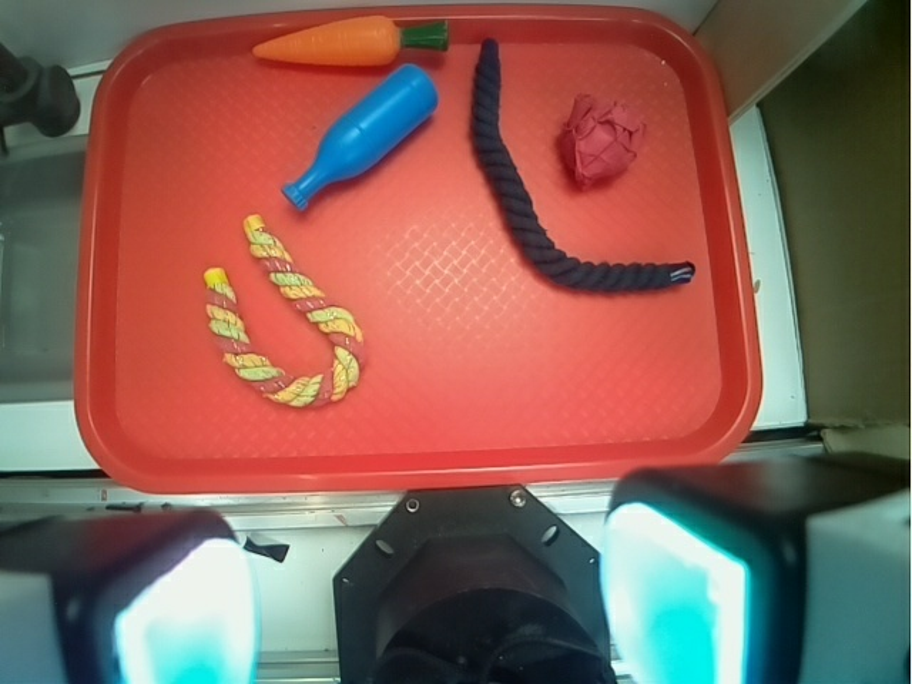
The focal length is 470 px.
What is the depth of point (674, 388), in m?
0.29
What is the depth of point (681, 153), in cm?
30.6
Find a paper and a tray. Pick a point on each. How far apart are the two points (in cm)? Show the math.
Paper: at (599, 140), depth ≈ 28.4 cm
Tray: at (429, 429), depth ≈ 28.5 cm
Gap across the image ≈ 20.6 cm
Depth gap = 28.5 - 28.4 = 0.1 cm
Distance = √(gap across the image² + depth gap²) = √(20.6² + 0.1²) = 20.6 cm
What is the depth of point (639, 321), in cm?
29.3
